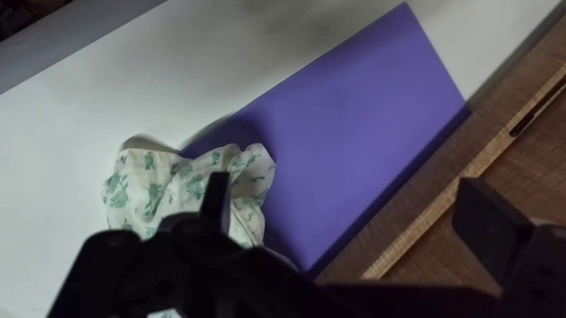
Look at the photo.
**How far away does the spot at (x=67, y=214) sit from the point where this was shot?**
It's 327 mm away.

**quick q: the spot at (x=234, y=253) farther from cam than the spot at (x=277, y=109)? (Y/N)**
N.

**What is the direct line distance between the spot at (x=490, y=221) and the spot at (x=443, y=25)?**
Approximately 235 mm.

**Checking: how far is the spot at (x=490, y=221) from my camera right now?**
Depth: 139 mm.

